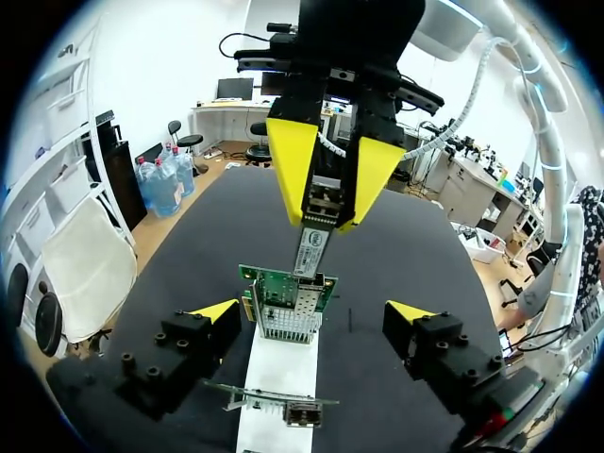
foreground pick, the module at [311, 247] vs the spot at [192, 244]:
The module at [311, 247].
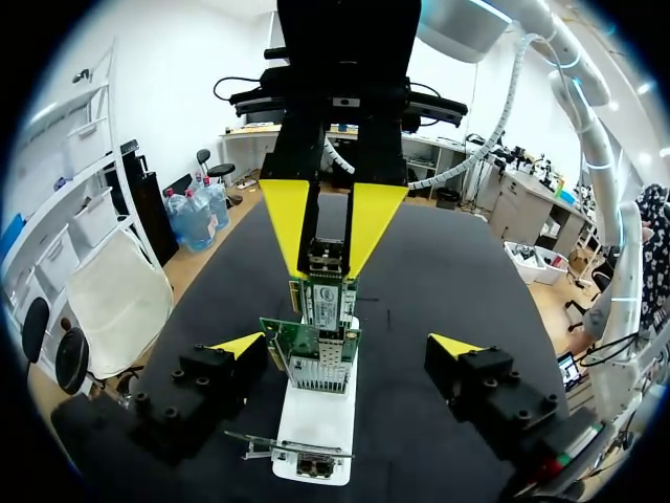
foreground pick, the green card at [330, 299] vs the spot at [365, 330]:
The green card at [330, 299].
